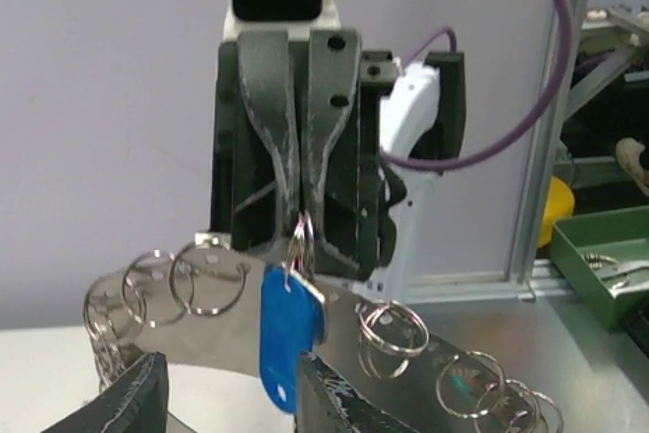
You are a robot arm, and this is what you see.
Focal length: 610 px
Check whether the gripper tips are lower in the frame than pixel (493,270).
yes

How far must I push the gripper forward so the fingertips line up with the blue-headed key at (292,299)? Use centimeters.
2.2

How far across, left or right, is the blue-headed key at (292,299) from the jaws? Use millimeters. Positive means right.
15

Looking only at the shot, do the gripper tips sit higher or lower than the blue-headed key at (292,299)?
lower

